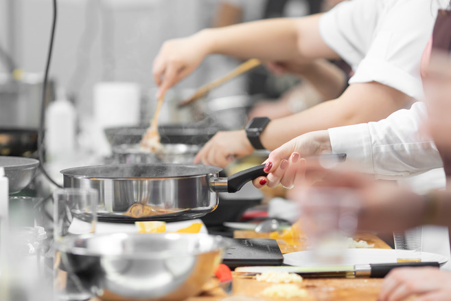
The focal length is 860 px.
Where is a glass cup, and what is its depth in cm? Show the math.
Position in the image: (329, 220)
Edge pixels: (327, 187), (330, 263)
Size in the image = √((330 - 327)² + (263 - 187)²) = 76 px
Physical size ≈ 9.0 cm
Depth = focal length × physical size / size in the image = 860 × 9.0 / 76 = 101.8 cm
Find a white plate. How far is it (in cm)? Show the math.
Position in the image: (357, 257)
Edge pixels: (284, 258), (446, 257)
Size in the image = √((446 - 284)² + (258 - 257)²) = 162 px
Physical size ≈ 25.9 cm
Depth = focal length × physical size / size in the image = 860 × 25.9 / 162 = 137.5 cm
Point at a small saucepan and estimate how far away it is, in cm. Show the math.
Position in the image: (156, 190)
Edge pixels: (65, 185), (264, 174)
Size in the image = √((264 - 65)² + (185 - 174)²) = 199 px
Physical size ≈ 31.2 cm
Depth = focal length × physical size / size in the image = 860 × 31.2 / 199 = 134.8 cm
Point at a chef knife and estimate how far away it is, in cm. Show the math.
Position in the image: (336, 270)
Edge pixels: (234, 271), (437, 266)
Size in the image = √((437 - 234)² + (271 - 266)²) = 203 px
Physical size ≈ 30.4 cm
Depth = focal length × physical size / size in the image = 860 × 30.4 / 203 = 128.8 cm
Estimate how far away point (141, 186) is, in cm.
131.4
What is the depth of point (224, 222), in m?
1.724
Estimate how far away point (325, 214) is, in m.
1.021
